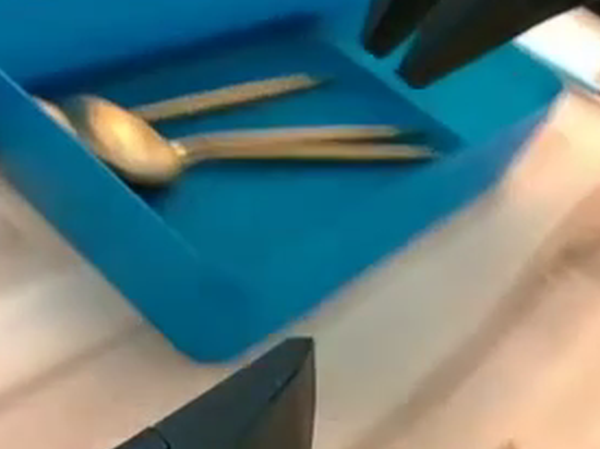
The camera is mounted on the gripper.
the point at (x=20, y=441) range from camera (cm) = 25.0
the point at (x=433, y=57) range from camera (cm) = 18.4
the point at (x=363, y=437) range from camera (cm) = 27.3
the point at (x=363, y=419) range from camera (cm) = 27.9
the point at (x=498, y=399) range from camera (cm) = 29.8
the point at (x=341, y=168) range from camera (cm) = 39.1
